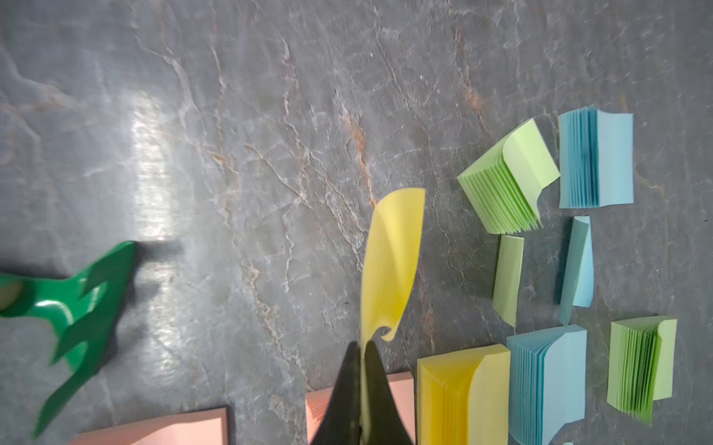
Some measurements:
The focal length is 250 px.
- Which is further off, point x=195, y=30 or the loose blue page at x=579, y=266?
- Farther: the loose blue page at x=579, y=266
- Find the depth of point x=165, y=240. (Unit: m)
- Roughly 0.146 meters.
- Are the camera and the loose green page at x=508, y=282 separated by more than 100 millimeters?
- yes
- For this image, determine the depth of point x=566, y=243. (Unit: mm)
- Its depth is about 228 millimeters.
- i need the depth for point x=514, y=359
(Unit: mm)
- It's about 205 millimeters away.
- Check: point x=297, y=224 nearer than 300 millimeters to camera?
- yes
